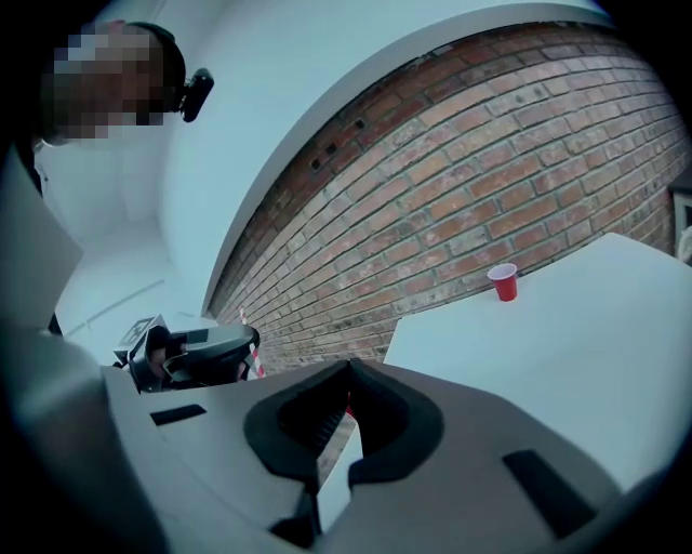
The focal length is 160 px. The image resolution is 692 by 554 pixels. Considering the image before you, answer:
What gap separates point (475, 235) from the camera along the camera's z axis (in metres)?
0.409

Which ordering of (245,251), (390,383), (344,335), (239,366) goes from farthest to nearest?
(245,251)
(344,335)
(239,366)
(390,383)

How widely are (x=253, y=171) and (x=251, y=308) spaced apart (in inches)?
40.65

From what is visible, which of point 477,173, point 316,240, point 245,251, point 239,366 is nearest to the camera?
point 239,366

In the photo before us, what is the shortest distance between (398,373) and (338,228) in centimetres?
56.9

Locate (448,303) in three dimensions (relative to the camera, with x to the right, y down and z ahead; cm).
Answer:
(34.3, 8.6, 51.8)

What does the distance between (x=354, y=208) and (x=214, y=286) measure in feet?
4.797

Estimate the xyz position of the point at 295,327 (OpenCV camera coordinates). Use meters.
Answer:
(-0.338, 0.304, 0.974)

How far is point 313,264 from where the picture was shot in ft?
2.343

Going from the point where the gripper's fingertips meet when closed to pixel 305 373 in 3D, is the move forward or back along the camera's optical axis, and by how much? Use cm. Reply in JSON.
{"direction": "back", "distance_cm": 2.6}

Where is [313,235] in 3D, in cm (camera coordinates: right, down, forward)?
(-15.2, -18.0, 65.6)

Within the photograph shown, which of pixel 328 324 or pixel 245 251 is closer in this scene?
pixel 328 324

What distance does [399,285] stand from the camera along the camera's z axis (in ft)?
1.886

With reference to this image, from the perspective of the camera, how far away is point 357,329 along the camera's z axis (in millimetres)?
748

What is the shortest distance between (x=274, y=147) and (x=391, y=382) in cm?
63.4

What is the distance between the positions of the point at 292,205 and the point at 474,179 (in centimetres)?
66.1

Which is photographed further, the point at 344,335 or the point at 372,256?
the point at 344,335

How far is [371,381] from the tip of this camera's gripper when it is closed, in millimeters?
32

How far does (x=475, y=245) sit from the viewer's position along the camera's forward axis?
41.8 cm

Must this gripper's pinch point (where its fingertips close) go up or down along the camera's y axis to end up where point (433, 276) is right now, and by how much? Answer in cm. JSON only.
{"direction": "up", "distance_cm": 6.1}

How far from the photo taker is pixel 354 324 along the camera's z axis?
744mm

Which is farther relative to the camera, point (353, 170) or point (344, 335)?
point (344, 335)

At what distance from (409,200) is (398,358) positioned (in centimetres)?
46.9

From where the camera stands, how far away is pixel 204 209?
0.728m

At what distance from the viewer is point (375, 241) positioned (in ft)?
1.814

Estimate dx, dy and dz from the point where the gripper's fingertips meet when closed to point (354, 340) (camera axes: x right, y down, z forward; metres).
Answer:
(0.029, 0.254, 0.682)

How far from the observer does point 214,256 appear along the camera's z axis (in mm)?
851
